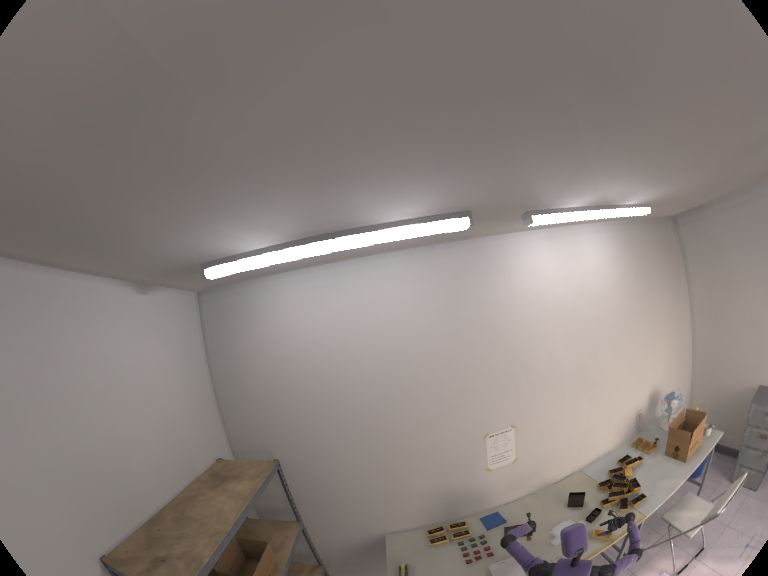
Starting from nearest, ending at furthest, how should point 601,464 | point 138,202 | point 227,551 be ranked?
point 138,202
point 227,551
point 601,464

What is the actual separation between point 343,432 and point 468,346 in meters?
0.93

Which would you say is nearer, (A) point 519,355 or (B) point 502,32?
(B) point 502,32

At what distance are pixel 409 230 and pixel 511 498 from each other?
80.00 inches

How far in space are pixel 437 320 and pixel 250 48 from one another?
5.063ft

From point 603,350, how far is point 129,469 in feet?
9.68

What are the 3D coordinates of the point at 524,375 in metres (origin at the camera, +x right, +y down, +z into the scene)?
(0.916, 0.570, 1.583)

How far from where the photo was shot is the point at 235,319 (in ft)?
5.18

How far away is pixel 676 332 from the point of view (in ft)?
5.38

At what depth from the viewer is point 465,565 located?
98.9 centimetres

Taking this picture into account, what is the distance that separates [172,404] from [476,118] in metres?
1.76

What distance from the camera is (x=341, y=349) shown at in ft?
5.18

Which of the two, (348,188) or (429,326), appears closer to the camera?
(348,188)

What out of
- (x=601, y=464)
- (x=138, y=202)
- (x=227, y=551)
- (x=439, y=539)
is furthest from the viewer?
(x=601, y=464)

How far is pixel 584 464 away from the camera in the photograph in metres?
1.52

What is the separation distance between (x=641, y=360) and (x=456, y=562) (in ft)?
7.05

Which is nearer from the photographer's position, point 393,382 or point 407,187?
point 407,187

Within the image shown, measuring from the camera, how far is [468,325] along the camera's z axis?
5.272 ft

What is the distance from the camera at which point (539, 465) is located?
4.981 feet

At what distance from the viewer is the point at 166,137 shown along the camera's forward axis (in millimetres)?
318

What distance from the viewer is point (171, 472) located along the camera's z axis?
34.63 inches

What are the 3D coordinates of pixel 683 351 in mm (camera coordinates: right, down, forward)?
(3168, 672, 1622)

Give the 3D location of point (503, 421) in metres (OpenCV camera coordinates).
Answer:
(0.783, 0.874, 1.551)
